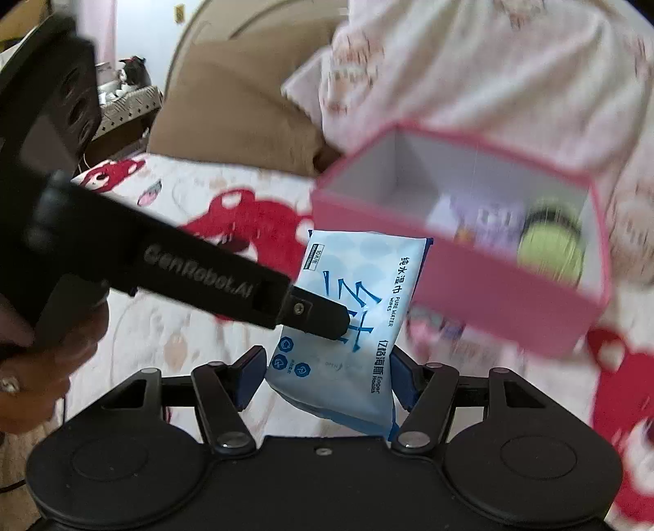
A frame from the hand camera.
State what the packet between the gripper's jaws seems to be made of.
Thin, flexible plastic film
Please tell me the depth of the spot at pixel (x=472, y=146) as seen from the camera. Use a full sentence.
Relative to the camera, the spot at pixel (x=472, y=146) sits at a depth of 32.6 cm.
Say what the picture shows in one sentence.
A black gripper is holding a small soft packet over a bed, with an open pink box and pillows in the background.
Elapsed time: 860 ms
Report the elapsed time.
860 ms
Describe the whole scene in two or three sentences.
A black gripper holds a small pale blue and white packet with blue lettering above a bed covered in white fabric with red cartoon figures. Behind it sits an open pink box with a purple item and a green item inside, along with a brown pillow and a pale pink patterned cloth. At the left, a hand is near a black device labelled genrobotics.ai.
The spot at pixel (x=472, y=146) and the spot at pixel (x=407, y=328): distance? Use a full sentence.
The real-world distance between the spot at pixel (x=472, y=146) and the spot at pixel (x=407, y=328) is approximately 24.5 cm.
how far away is the brown pillow @ (x=237, y=130) from the camera in this shot
Use a full sentence.
The distance between the lens and the brown pillow @ (x=237, y=130) is 51.5 cm.
Which has the larger depth value, the small white wipes pack @ (x=341, y=367) or the spot at pixel (x=407, y=328)? Use a full sentence.
Measured from the camera, the farther of the small white wipes pack @ (x=341, y=367) and the spot at pixel (x=407, y=328) is the spot at pixel (x=407, y=328).
